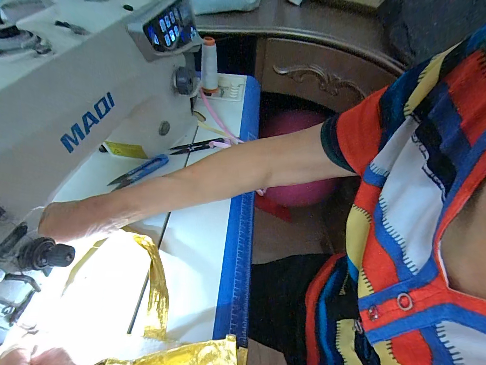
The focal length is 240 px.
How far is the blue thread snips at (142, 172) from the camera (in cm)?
40.1
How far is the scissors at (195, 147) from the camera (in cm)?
45.0
